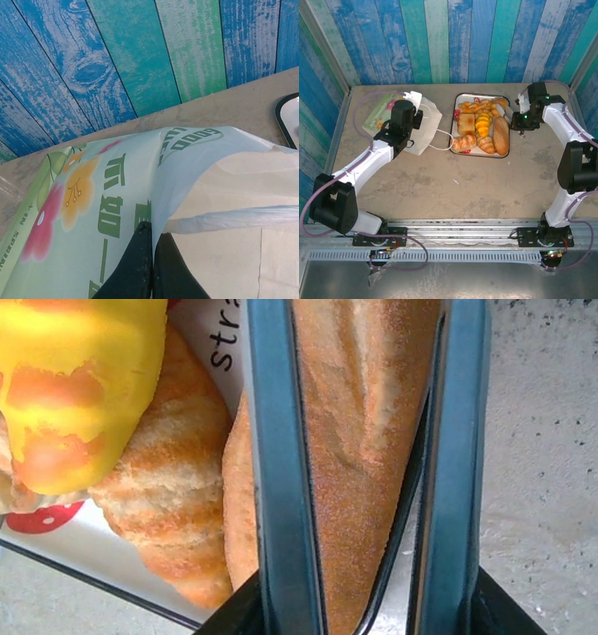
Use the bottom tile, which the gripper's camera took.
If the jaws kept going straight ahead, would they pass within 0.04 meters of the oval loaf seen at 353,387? yep
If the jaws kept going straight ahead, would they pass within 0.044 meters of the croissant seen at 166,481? nope
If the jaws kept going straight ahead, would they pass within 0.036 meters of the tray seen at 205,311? nope
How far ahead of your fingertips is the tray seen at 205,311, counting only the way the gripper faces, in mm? ~144 millimeters
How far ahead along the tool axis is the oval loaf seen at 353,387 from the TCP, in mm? ~69 millimeters
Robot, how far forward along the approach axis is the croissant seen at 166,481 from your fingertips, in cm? ~7.8 centimeters
